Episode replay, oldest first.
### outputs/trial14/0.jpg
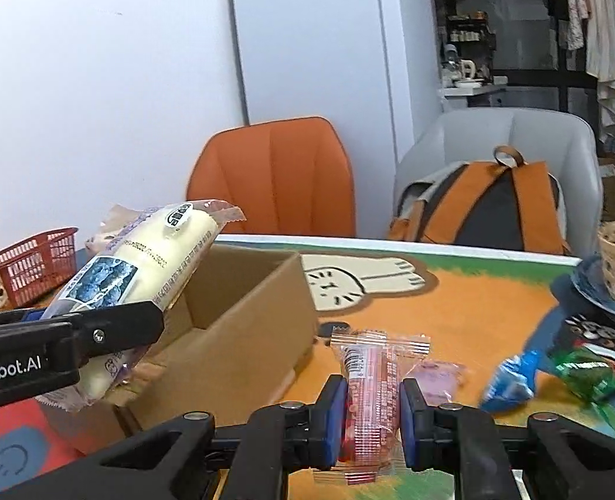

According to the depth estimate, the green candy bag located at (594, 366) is 26 centimeters from the camera.
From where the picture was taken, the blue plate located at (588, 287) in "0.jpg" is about 36 centimeters away.
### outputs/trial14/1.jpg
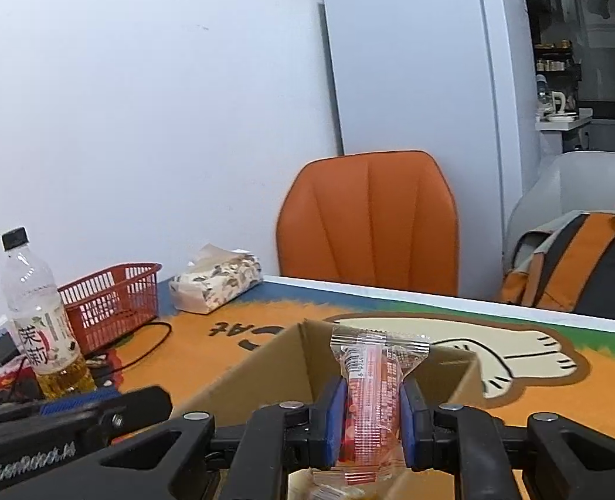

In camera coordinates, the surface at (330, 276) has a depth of 119 centimeters.
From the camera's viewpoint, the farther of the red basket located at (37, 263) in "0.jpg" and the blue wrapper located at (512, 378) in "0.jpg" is the red basket.
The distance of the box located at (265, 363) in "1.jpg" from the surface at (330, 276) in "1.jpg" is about 86 centimeters.
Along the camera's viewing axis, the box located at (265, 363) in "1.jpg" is 33 centimeters out.
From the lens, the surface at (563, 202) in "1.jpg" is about 79 centimeters away.
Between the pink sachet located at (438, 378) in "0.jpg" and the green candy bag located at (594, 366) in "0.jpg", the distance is 12 centimeters.
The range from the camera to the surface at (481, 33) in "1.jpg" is 96 centimeters.
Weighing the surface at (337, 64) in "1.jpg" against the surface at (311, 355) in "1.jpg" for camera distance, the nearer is the surface at (311, 355) in "1.jpg".
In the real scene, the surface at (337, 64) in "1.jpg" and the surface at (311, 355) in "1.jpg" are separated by 109 centimeters, point to point.
